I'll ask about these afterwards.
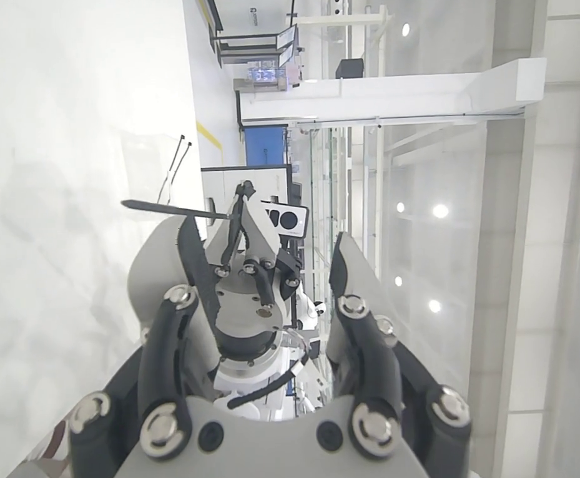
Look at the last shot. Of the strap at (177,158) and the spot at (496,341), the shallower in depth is the strap at (177,158).
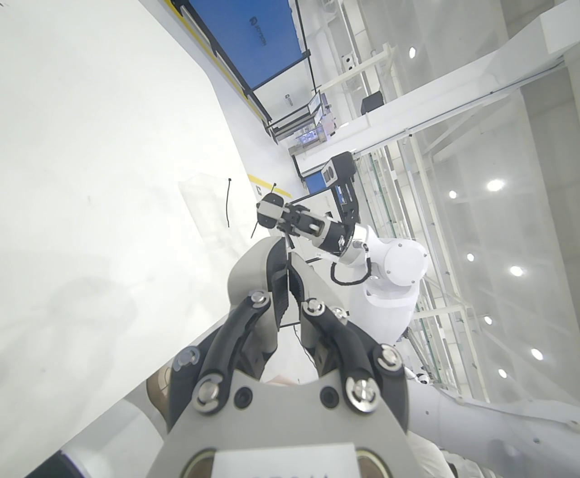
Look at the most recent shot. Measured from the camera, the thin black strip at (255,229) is 50 centimeters away.
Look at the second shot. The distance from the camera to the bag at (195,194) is 34 centimeters.
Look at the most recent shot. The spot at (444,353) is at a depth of 436 centimeters.
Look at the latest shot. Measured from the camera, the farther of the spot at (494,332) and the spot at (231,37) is the spot at (494,332).
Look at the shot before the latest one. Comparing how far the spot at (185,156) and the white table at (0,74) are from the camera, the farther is the spot at (185,156).
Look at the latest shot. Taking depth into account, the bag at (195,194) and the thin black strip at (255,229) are 18 centimeters apart.
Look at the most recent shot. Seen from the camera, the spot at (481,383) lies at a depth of 413 centimeters.
